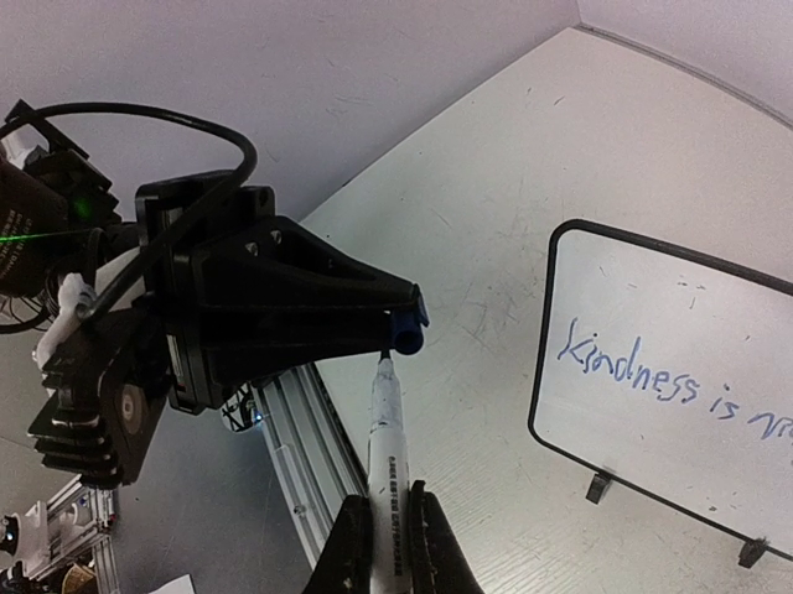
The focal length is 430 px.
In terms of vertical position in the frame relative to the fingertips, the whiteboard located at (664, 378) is further up.
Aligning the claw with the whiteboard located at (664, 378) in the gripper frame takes 17.5 centimetres right and 6.0 centimetres down.
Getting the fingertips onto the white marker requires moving 0.2 centimetres left, 1.0 centimetres up and 0.1 centimetres forward.
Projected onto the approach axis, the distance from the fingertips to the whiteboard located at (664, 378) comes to 12.3 centimetres.
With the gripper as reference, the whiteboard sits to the right.
